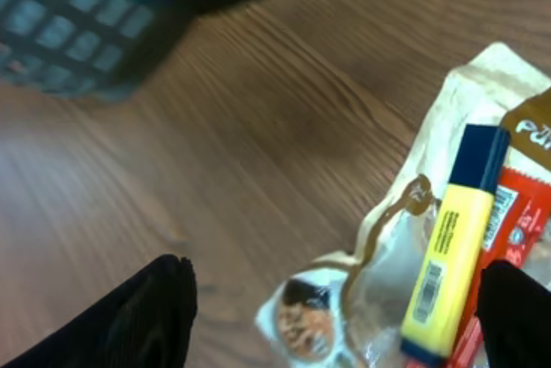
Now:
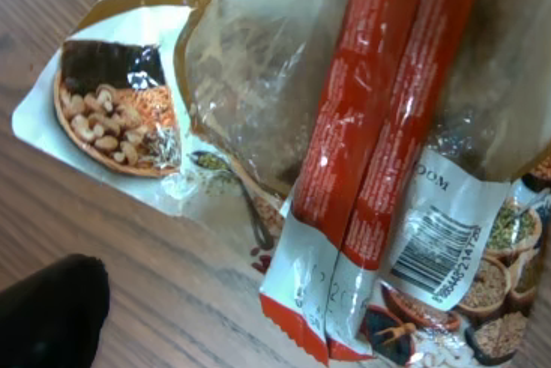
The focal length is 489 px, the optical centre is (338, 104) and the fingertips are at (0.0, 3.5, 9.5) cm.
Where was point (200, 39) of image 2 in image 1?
[354, 292]
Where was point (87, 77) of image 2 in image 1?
[292, 301]
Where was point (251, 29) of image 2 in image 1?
[384, 295]
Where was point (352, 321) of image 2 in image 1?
out of view
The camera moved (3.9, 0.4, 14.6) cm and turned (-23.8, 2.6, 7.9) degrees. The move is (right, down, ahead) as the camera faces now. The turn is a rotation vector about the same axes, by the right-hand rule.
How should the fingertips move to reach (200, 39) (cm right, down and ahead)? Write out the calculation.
Same point in image 1: (354, 292)
Lens distortion: small
With the camera's turn undone = (354, 292) rotated by (23.8, -2.6, -7.9) degrees = (342, 79)
Shift in x = 342 − 200 = 142 px
Pixels from centre = 342 − 338 = 4 px
Depth = (focal length × move right − pixels from centre × move ahead) ÷ shift = (489 × 3.9 − 4 × 14.6) ÷ 142 = (1907.1 − 58.4) ÷ 142 = 1848.7 ÷ 142 = 13.0 cm
Right of the camera = (x − centre x) × depth ÷ focal length = (200 − 338) × 13.0 ÷ 489 = -3.7 cm
Down from the camera = (y − centre y) × depth ÷ focal length = (39 − 104) × 13.0 ÷ 489 = -1.7 cm
Offset = (right, down, depth) − fingertips = (-3.7, -1.7, 13.0) − (0.0, 3.5, 9.5) = (-3.7, -5.2, 3.5) cm
Between the fingers? no
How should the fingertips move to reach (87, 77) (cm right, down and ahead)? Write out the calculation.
Same point in image 1: (292, 301)
Lens distortion: small
With the camera's turn undone = (292, 301) rotated by (23.8, -2.6, -7.9) degrees = (286, 95)
Shift in x = 286 − 87 = 199 px
Pixels from centre = 286 − 338 = -52 px
Depth = (focal length × move right − pixels from centre × move ahead) ÷ shift = (489 × 3.9 − (-52) × 14.6) ÷ 199 = (1907.1 − (-759.2)) ÷ 199 = 2666.3 ÷ 199 = 13.4 cm
Right of the camera = (x − centre x) × depth ÷ focal length = (87 − 338) × 13.4 ÷ 489 = -6.9 cm
Down from the camera = (y − centre y) × depth ÷ focal length = (77 − 104) × 13.4 ÷ 489 = -0.7 cm
Offset = (right, down, depth) − fingertips = (-6.9, -0.7, 13.4) − (0.0, 3.5, 9.5) = (-6.9, -4.2, 3.9) cm
Between the fingers? no
